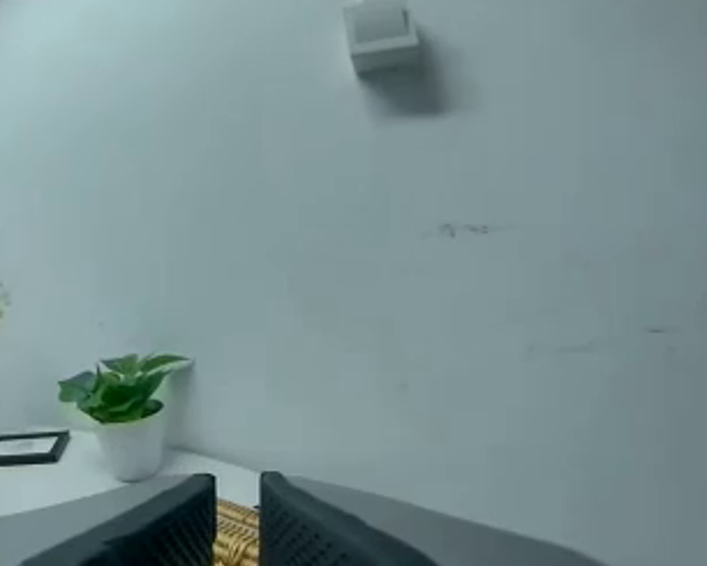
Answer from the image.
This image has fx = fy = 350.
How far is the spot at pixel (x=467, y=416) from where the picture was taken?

480 mm.

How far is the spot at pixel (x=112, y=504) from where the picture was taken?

329 mm.

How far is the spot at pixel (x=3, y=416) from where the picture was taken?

552 mm.

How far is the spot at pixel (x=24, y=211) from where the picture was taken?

559 mm.

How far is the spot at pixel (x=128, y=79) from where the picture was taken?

533 mm.

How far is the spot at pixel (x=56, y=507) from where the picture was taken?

293 mm.

